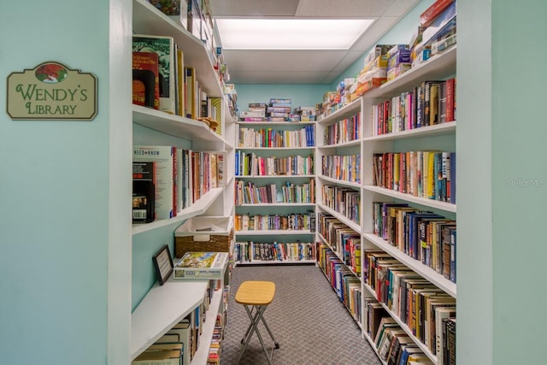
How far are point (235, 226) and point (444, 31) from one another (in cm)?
336

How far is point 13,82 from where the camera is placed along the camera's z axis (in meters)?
0.73

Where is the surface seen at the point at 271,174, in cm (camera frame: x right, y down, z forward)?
(-3, -11, 415)

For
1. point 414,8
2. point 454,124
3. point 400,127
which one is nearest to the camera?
point 454,124

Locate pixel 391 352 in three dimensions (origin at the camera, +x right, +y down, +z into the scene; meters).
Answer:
(0.78, 1.12, 1.85)

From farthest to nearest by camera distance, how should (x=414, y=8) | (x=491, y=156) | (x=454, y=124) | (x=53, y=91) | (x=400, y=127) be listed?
(x=414, y=8) > (x=400, y=127) > (x=454, y=124) > (x=491, y=156) > (x=53, y=91)

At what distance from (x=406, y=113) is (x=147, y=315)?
1.79m

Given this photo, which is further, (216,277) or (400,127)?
(400,127)

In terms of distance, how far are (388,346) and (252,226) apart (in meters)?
2.57

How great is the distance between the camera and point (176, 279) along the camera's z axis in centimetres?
145

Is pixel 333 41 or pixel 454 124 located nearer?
pixel 454 124

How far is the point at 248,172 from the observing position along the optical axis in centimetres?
412

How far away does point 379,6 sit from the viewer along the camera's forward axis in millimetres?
2145

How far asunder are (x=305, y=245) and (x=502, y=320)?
3.24 m

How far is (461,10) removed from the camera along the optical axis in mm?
1083

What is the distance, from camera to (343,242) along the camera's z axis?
2895 millimetres

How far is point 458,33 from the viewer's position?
1109 mm

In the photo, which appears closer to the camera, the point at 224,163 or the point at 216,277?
the point at 216,277

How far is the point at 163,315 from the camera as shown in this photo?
3.60 ft

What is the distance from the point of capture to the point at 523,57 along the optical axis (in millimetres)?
967

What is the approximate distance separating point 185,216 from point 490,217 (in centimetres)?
110

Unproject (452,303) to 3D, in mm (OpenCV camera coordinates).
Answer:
(936, 630, 1462)

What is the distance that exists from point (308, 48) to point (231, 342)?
9.67 feet
